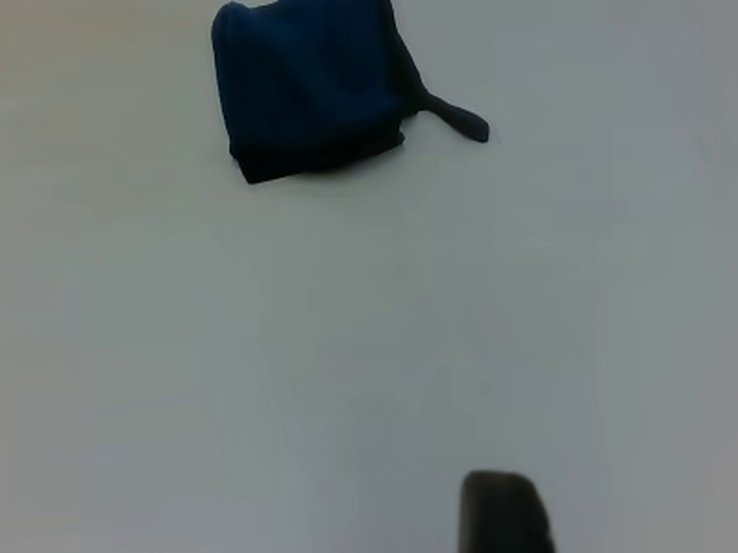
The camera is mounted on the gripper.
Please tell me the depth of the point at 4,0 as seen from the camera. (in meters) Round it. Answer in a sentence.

The estimated depth of the point at 4,0 from the camera is 0.65 meters.

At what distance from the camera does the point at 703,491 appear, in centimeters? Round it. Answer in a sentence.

Along the camera's viewing axis, the point at 703,491 is 50 centimeters out.

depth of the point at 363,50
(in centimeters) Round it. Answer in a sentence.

From where the picture was taken, the point at 363,50 is about 62 centimeters away.

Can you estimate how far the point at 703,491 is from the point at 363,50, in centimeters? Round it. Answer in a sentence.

The point at 363,50 and the point at 703,491 sit about 29 centimeters from each other.

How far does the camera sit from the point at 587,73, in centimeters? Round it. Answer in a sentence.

Seen from the camera, the point at 587,73 lies at a depth of 63 centimeters.

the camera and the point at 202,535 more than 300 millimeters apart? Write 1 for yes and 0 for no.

1

